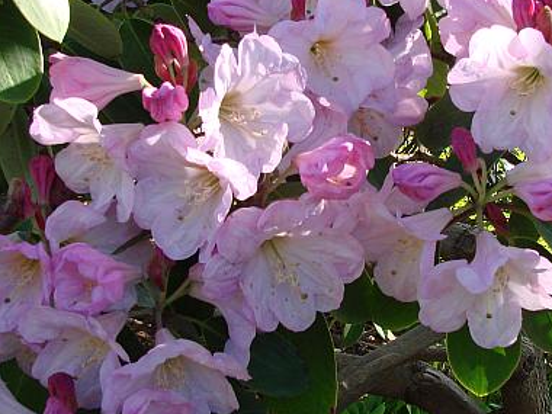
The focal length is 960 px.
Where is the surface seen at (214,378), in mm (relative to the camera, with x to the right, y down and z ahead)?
(-56, 155, 885)

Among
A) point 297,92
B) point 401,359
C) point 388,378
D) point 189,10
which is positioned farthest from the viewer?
point 388,378

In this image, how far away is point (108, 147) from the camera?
2.68ft

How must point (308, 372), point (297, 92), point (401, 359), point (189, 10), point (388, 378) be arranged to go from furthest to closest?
point (388, 378), point (401, 359), point (189, 10), point (308, 372), point (297, 92)

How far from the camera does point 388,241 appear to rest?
0.94 m

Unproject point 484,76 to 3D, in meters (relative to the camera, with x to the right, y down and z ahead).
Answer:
(0.19, -0.12, 0.85)

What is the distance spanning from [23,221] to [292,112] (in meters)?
0.36

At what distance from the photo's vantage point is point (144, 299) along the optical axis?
0.89 metres

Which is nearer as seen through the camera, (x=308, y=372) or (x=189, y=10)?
(x=308, y=372)

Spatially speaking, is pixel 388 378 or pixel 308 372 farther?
pixel 388 378

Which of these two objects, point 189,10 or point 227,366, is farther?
point 189,10

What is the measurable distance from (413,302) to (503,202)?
190 mm

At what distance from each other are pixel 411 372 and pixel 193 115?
1586 mm

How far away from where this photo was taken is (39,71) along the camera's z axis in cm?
86

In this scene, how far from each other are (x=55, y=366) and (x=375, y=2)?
1.73 ft

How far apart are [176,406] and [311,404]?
223 mm

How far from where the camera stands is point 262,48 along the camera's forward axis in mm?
812

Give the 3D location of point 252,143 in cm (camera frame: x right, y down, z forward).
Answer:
(-2, -5, 80)

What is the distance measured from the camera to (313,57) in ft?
2.90

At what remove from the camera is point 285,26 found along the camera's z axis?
0.88 metres

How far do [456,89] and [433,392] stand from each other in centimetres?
161

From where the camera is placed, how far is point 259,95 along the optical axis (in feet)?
2.68

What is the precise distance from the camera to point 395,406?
12.8ft
